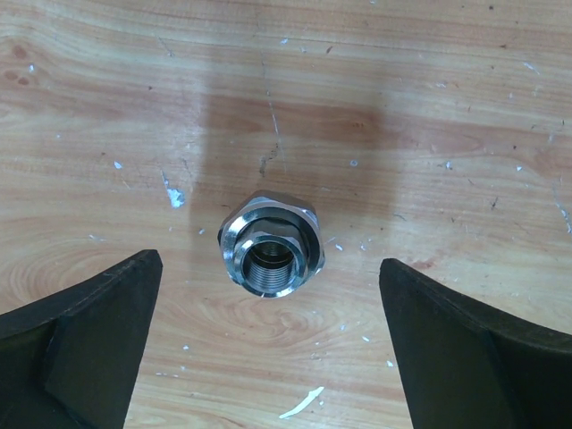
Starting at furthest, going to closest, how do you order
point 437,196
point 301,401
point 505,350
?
point 301,401 > point 437,196 > point 505,350

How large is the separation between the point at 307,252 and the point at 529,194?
102mm

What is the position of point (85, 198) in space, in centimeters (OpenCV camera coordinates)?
(-9.4, -0.7, 17.6)

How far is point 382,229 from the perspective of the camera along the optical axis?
0.580 feet

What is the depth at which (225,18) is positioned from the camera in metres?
0.148

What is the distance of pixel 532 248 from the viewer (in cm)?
17.8

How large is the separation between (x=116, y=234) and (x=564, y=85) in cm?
20.1

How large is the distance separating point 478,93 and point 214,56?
0.346 ft

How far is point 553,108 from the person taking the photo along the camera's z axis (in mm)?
156

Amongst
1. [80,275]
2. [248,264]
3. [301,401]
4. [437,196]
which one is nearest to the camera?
[248,264]

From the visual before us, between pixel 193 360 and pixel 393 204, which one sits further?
pixel 193 360

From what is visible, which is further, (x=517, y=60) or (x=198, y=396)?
(x=198, y=396)

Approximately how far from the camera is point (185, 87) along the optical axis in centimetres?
15.7

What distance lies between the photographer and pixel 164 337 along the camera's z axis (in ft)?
0.666

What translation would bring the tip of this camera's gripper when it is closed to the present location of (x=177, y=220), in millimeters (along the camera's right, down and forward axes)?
(-44, -17, 29)

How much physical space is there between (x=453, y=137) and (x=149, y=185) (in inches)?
5.23

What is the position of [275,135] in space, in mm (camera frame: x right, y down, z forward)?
(-5, -33, 163)

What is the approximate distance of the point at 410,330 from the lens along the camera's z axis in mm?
115

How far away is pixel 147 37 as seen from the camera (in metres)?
0.151

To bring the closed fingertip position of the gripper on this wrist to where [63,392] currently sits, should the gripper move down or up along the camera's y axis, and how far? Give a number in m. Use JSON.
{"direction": "down", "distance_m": 0.019}

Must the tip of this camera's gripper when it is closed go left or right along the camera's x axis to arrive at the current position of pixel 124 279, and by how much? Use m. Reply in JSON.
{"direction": "left", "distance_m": 0.042}

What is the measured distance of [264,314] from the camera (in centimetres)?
19.5

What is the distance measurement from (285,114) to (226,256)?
0.206 ft

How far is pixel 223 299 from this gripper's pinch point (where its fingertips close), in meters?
0.056

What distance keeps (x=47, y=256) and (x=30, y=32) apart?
0.339 ft

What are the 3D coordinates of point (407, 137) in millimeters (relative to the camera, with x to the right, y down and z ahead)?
(50, -32, 162)
